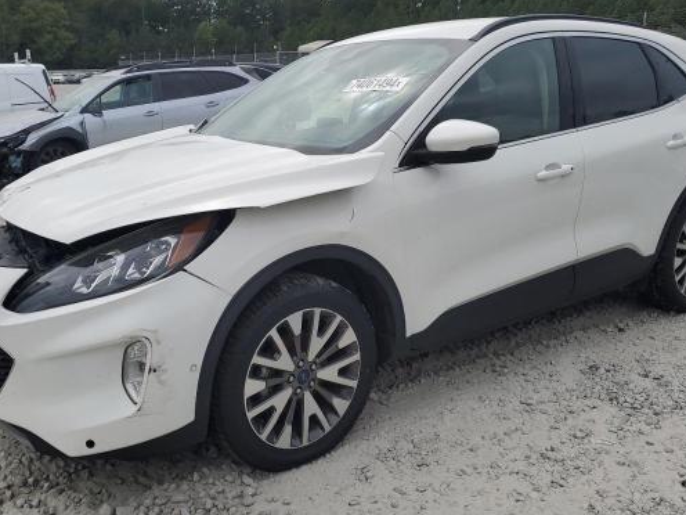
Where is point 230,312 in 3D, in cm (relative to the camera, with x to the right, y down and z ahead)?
(-41, 20, 279)

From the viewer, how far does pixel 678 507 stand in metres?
2.85

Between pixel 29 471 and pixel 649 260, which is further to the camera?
pixel 649 260

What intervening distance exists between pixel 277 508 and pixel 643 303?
3013mm

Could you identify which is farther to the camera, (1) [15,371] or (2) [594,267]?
(2) [594,267]

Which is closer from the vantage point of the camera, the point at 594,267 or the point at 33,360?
the point at 33,360

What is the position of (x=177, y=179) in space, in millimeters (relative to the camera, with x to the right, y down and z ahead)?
(-647, -305, 3048)

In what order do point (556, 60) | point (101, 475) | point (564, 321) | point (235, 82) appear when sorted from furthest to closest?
point (235, 82) → point (564, 321) → point (556, 60) → point (101, 475)

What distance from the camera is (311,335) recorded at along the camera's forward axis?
303 cm

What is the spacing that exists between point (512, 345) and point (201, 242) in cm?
223

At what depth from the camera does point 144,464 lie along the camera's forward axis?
3.18 metres

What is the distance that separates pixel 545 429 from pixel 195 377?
163cm

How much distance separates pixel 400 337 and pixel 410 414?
1.52 feet

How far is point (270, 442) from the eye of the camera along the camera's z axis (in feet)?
9.88

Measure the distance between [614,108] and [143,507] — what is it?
3.08 m

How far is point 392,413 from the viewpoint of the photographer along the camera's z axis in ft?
11.9

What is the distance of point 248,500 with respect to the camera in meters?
2.93

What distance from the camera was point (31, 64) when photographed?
14497mm

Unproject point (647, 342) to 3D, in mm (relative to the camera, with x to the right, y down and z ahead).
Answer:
(1715, 479, 4400)

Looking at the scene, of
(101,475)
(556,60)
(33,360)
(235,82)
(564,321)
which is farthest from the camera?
(235,82)

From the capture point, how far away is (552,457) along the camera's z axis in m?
3.21

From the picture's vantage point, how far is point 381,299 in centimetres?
330

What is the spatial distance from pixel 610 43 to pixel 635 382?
1811mm
